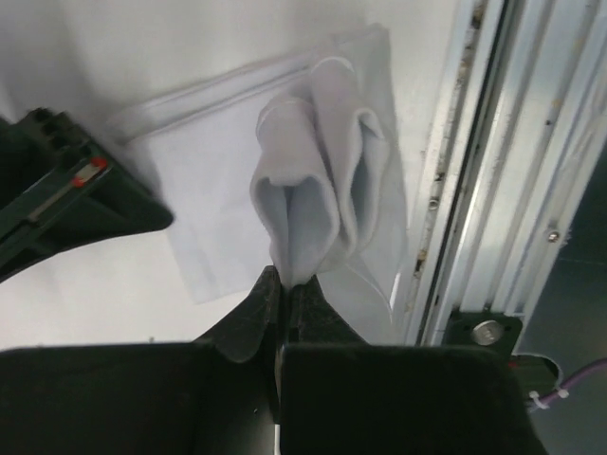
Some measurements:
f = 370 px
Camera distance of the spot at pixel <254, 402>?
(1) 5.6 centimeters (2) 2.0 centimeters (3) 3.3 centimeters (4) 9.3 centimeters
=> 1
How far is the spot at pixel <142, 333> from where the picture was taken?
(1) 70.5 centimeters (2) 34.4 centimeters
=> 2
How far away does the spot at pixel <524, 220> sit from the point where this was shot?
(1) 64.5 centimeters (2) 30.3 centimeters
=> 2
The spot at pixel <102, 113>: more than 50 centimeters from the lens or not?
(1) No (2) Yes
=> 1
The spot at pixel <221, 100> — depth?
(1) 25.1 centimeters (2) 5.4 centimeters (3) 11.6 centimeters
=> 1
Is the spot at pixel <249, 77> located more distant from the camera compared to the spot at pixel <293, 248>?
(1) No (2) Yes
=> 2
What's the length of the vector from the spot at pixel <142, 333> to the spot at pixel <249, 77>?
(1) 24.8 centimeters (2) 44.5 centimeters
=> 1
